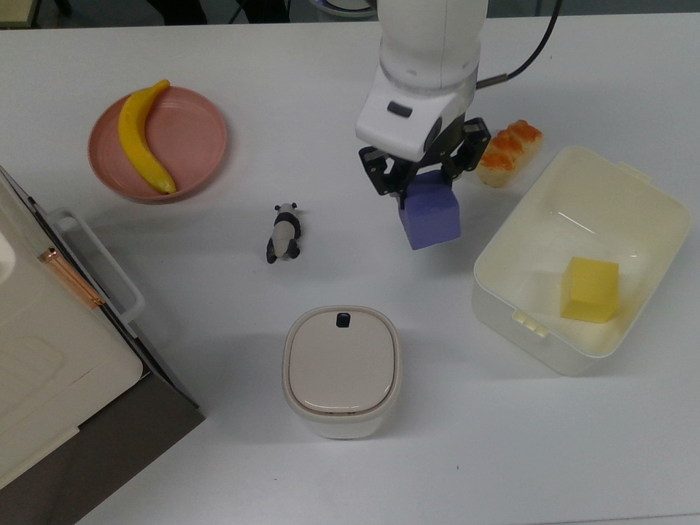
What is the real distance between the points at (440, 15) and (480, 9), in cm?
3.6
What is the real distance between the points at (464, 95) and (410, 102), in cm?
5.2
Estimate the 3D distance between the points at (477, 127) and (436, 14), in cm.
21.7
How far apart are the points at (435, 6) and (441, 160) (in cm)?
22.3
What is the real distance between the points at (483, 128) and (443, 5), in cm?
22.4
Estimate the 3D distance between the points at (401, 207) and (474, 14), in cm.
29.2
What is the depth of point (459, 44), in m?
0.51
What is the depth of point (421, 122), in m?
0.55
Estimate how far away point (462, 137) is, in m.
0.67
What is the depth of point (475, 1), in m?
0.48
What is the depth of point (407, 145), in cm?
54.5
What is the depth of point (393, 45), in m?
0.53
